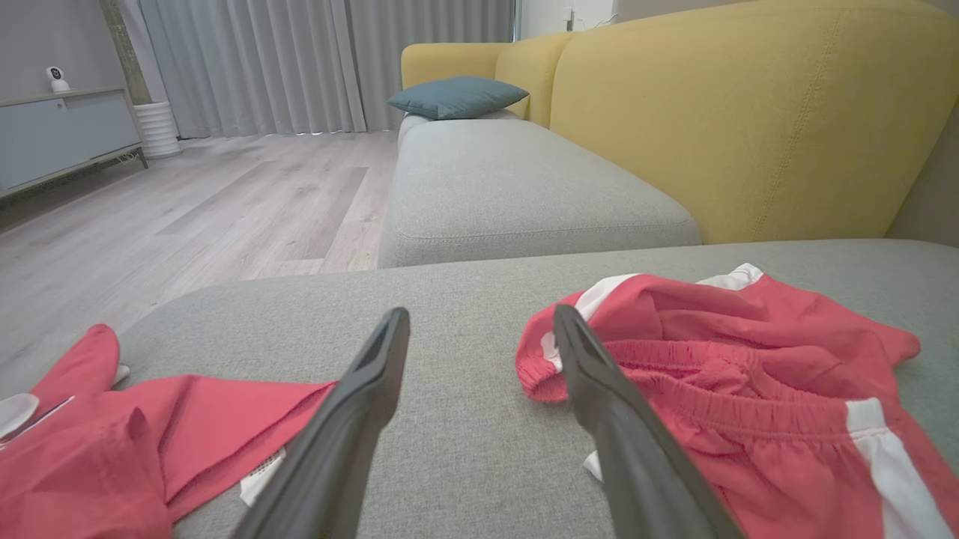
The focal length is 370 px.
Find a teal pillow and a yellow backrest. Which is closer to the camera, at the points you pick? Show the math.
Teal pillow: at (458, 95), depth ≈ 153.9 cm
Yellow backrest: at (749, 113), depth ≈ 56.6 cm
Comparison: 56.6 < 153.9
Closer: yellow backrest
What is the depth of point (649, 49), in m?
0.827
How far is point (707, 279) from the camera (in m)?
0.349
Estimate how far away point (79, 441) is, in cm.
16.4
